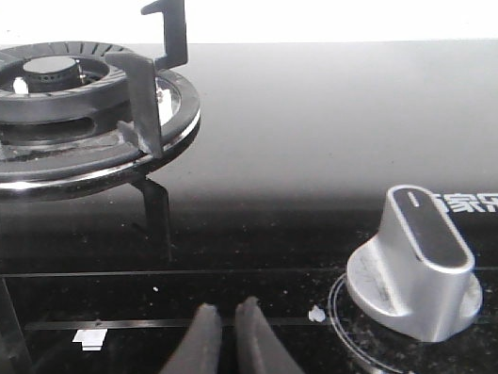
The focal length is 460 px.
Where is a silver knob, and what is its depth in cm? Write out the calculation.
Position in the image: (412, 282)
Edges: (389, 327), (451, 220)
Apparent size = √((451 - 389)² + (327 - 220)²) = 124 px
Real size ≈ 4.2 cm
Depth = focal length · real size / apparent size = 460 · 4.2 / 124 = 15.6 cm
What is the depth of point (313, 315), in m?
0.172
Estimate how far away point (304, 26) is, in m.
0.557
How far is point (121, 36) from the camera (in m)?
0.544
